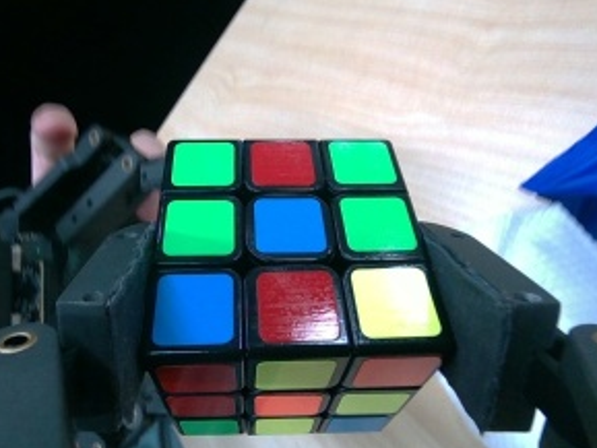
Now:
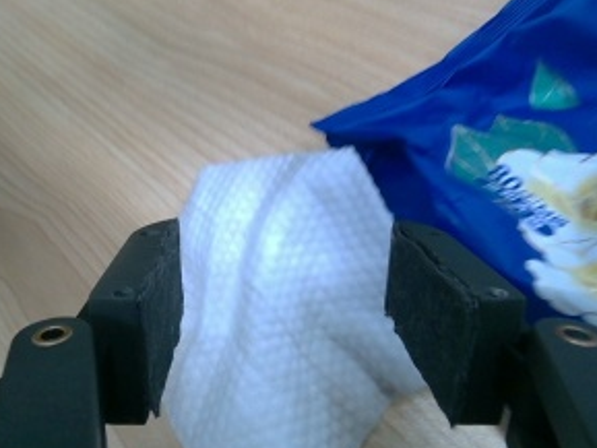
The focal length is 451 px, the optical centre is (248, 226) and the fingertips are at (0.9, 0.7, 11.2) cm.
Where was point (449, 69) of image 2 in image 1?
out of view
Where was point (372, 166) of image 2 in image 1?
[581, 217]
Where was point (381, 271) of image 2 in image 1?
out of view
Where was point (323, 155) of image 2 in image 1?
[536, 214]
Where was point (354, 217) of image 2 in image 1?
[575, 260]
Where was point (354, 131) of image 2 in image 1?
[559, 186]
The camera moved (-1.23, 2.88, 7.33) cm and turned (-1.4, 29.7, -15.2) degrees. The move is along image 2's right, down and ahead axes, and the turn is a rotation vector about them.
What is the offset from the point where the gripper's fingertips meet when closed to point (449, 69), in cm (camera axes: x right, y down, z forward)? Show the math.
Match in image 1: out of view, so can't triangulate
Depth by eye: about 15.1 cm
Right of the camera = (x - centre x) * depth / focal length = (449 - 248) * 15.1 / 451 = 6.7 cm
Down from the camera = (y - centre y) * depth / focal length = (69 - 226) * 15.1 / 451 = -5.3 cm
From the fingertips = (right, down, depth) - fingertips = (6.7, -5.3, 15.1) - (0.9, 0.7, 11.2) = (5.8, -6.0, 3.9) cm
Between the fingers? no
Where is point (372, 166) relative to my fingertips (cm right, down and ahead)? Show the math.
Match in image 1: (581, 217)
Lens distortion: small
Without the rotation = (581, 217) rotated by (1.4, -29.7, 15.2) degrees = (298, 252)
Parallax in y = 252 - 166 = 86 px
Pixels from centre = 252 - 226 = 26 px
Depth = (focal length * move down - pixels from centre * move ahead) / parallax = (451 * 2.88 - 26 * 7.33) / 86 = (1298.88 - 190.58) / 86 = 1108.3 / 86 = 12.9 cm
Right of the camera = (x - centre x) * depth / focal length = (372 - 248) * 12.9 / 451 = 3.5 cm
Down from the camera = (y - centre y) * depth / focal length = (166 - 226) * 12.9 / 451 = -1.7 cm
From the fingertips = (right, down, depth) - fingertips = (3.5, -1.7, 12.9) - (0.9, 0.7, 11.2) = (2.6, -2.4, 1.7) cm
Between the fingers? no
